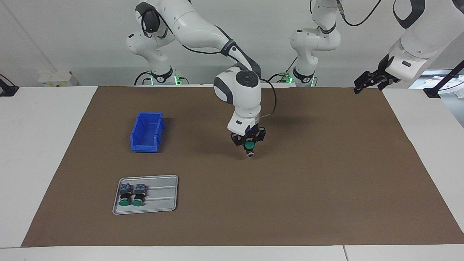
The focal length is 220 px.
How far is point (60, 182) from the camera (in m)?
0.903
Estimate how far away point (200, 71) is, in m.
1.942
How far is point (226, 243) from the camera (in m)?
0.784
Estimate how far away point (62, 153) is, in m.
0.979
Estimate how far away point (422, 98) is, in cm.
123.8
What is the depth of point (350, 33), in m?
1.696
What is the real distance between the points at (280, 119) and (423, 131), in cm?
70.7
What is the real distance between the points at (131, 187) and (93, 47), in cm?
134.4
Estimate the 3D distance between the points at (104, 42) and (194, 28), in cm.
130.3
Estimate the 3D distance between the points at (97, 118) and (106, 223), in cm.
53.0
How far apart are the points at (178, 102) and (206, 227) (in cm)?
64.0
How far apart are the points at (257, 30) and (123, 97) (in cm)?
105.3
